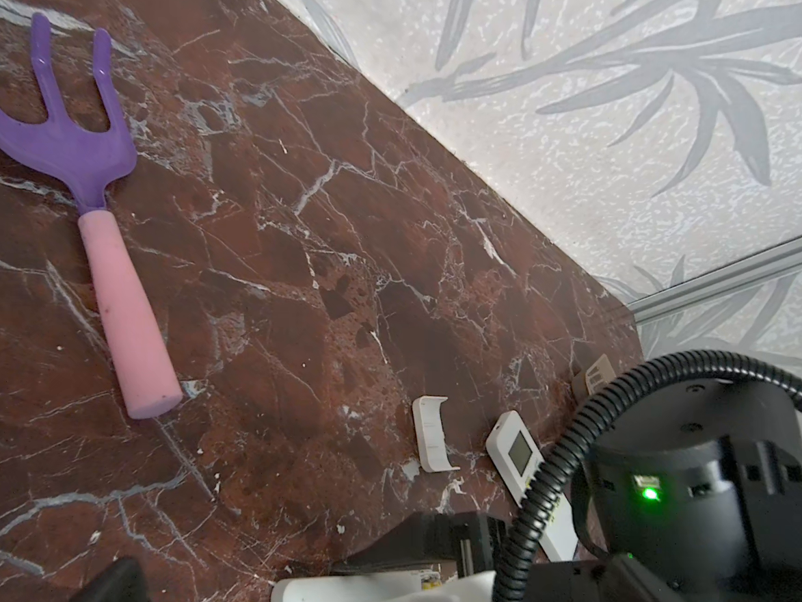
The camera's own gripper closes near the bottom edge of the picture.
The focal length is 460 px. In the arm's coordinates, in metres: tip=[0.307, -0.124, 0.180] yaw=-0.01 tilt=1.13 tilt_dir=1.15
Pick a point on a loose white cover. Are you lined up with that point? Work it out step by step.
Loose white cover: pixel (431, 432)
Where the gripper would land if it went straight down: (119, 595)
Offset right in the picture ≈ 0.203 m
Offset up in the picture ≈ 0.107 m
Picture right, in the arm's axes = (cos(yaw), sin(yaw)) = (cos(-0.01), sin(-0.01)) = (1.000, -0.010)
Picture up, in the arm's axes = (-sin(yaw), cos(yaw)) = (0.010, 1.000)
Move = offset right × picture right + offset up × picture up = 0.203 × (1.000, -0.010) + 0.107 × (0.010, 1.000) = (0.204, 0.105) m
New position = tip + move = (0.307, -0.124) + (0.204, 0.105) = (0.511, -0.019) m
Length of the move = √(0.204² + 0.105²) = 0.229 m
Lined up (within 0.02 m)? 0.229 ≥ 0.02, so no
